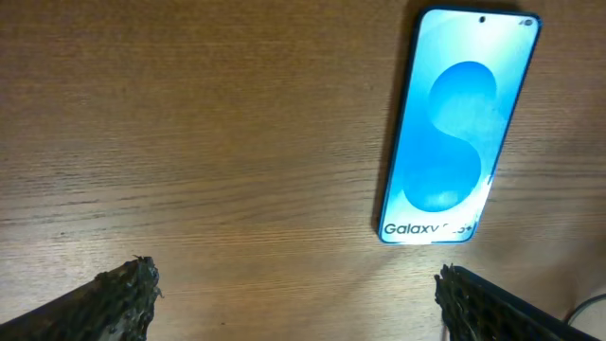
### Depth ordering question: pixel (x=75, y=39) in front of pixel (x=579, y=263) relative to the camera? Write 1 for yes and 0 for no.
1

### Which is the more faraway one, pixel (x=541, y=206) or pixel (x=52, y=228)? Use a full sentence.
When pixel (x=541, y=206) and pixel (x=52, y=228) are compared by camera distance, the farther is pixel (x=541, y=206).

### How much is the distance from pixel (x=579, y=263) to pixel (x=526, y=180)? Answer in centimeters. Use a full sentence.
The direct distance between pixel (x=579, y=263) and pixel (x=526, y=180) works out to 11.7 cm.

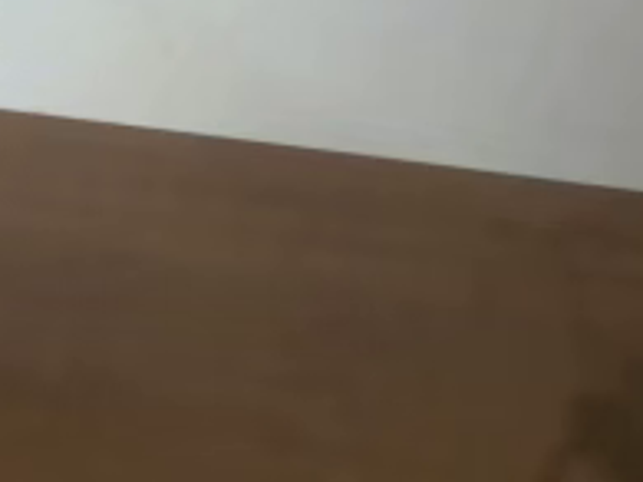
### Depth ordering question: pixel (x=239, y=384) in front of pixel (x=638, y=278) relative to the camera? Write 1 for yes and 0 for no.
1

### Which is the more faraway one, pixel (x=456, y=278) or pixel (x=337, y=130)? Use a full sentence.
When pixel (x=456, y=278) and pixel (x=337, y=130) are compared by camera distance, the farther is pixel (x=337, y=130).

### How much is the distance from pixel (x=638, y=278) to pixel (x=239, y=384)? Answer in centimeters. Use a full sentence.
The direct distance between pixel (x=638, y=278) and pixel (x=239, y=384) works out to 22.1 cm.

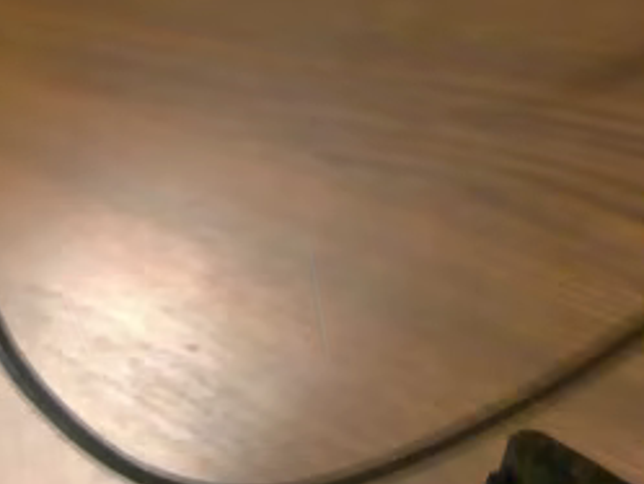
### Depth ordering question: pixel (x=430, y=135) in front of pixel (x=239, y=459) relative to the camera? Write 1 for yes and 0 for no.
1

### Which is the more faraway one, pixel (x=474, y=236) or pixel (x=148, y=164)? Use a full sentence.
When pixel (x=474, y=236) and pixel (x=148, y=164) are compared by camera distance, the farther is pixel (x=148, y=164).

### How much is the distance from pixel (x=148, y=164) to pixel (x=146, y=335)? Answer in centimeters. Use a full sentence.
The direct distance between pixel (x=148, y=164) and pixel (x=146, y=335) works out to 7.7 cm.

